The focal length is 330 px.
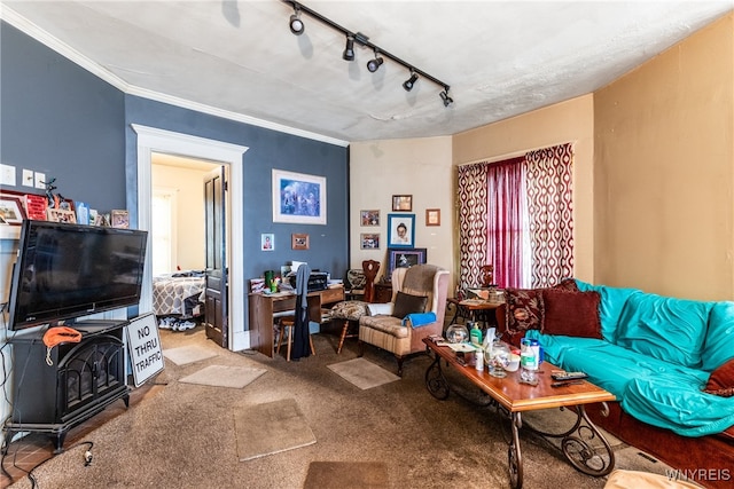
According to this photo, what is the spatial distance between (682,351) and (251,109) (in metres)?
4.45

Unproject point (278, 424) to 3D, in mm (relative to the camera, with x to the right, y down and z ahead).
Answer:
(-637, 1290, 2363)

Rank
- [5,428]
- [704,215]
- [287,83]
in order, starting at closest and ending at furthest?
[5,428]
[704,215]
[287,83]

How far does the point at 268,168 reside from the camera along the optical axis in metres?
4.21

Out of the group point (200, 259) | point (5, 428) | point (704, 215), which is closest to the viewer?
point (5, 428)

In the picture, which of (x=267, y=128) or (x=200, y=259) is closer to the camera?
(x=267, y=128)

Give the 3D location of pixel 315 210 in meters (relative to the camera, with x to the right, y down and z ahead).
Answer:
(-0.72, -0.49, 4.66)

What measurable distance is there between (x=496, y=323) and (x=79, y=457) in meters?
3.59

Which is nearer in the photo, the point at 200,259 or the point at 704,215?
the point at 704,215

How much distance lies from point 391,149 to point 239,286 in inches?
112

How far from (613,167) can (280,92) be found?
11.0 feet

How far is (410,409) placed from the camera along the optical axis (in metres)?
2.56

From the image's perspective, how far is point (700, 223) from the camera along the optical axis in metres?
2.46

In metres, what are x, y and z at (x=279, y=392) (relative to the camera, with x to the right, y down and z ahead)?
(-0.76, 1.29, 2.87)

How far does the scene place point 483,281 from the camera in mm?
4180

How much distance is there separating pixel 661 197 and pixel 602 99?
1.19 meters

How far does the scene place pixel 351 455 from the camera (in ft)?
6.60

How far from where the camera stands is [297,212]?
4469 mm

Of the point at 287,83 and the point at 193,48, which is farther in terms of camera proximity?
the point at 287,83

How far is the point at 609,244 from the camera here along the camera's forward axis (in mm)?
3221

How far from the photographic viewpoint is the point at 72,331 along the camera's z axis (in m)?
2.07

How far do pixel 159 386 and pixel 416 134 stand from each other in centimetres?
420

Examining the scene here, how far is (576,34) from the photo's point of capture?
8.00 feet
